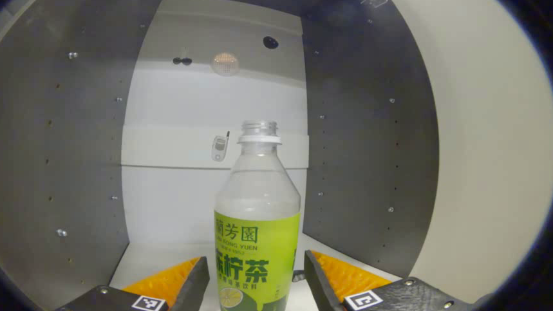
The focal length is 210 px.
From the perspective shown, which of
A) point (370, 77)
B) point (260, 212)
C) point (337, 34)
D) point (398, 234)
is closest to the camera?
point (260, 212)

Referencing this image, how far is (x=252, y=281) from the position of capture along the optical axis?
0.12 m

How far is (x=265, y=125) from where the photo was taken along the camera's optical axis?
14.1 centimetres

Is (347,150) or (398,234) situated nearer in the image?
(398,234)

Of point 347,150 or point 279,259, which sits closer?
point 279,259

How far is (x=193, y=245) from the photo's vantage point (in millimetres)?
319

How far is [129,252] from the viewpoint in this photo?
9.38 inches

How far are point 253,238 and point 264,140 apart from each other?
7.3 cm

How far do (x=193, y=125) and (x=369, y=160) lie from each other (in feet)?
0.95

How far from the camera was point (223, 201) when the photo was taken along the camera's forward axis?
128mm

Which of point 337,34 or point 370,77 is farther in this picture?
point 337,34

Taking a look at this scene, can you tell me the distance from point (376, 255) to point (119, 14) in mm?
492

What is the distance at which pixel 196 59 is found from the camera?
0.33 m

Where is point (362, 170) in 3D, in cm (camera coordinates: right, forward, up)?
(13.0, 29.1, -2.7)

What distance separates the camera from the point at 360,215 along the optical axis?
28.6 cm

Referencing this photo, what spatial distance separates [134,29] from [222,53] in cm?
18.8

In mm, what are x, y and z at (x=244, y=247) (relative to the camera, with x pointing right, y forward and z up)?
(-18, 117, -66)

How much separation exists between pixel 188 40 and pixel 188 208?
1.201 feet

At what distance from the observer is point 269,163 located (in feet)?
0.46

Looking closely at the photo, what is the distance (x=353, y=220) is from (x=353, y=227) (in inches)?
0.54

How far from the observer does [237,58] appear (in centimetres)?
36.8

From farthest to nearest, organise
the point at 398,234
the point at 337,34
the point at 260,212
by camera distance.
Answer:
1. the point at 337,34
2. the point at 398,234
3. the point at 260,212

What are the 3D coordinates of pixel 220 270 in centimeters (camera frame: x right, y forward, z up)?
(-3.8, 12.6, -9.8)
